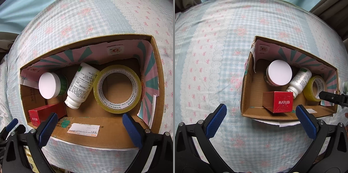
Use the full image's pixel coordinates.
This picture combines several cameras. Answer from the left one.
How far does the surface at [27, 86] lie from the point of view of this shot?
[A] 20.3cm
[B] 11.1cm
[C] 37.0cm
[A]

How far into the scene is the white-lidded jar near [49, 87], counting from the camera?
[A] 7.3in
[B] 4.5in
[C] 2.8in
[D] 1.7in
[A]

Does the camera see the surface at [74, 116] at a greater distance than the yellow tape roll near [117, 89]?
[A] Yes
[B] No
[A]

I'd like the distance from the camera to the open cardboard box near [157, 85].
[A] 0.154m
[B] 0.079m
[B]

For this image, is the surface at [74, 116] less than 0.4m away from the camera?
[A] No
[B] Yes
[B]

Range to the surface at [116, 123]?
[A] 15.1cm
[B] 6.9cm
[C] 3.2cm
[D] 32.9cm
[A]

